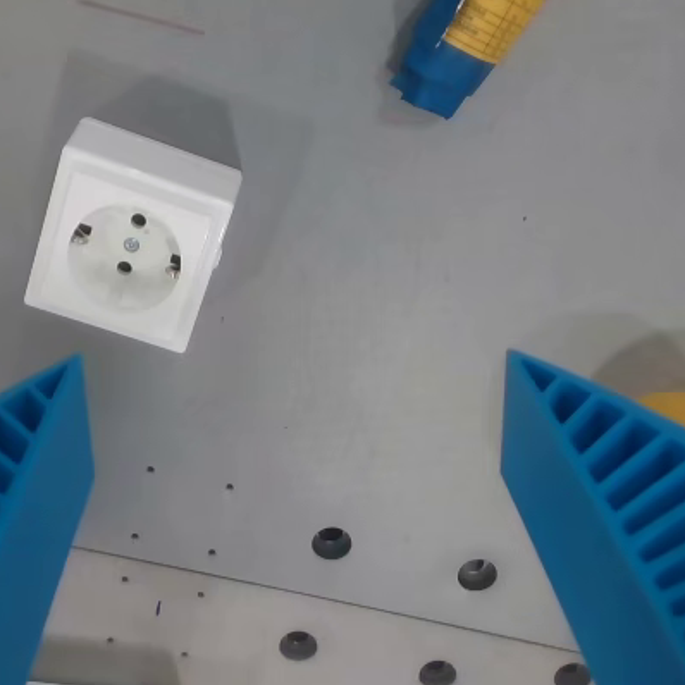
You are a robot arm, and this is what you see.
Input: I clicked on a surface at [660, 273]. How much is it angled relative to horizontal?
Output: around 0°
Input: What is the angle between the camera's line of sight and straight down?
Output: around 24°
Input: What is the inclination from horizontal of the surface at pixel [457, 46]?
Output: around 20°
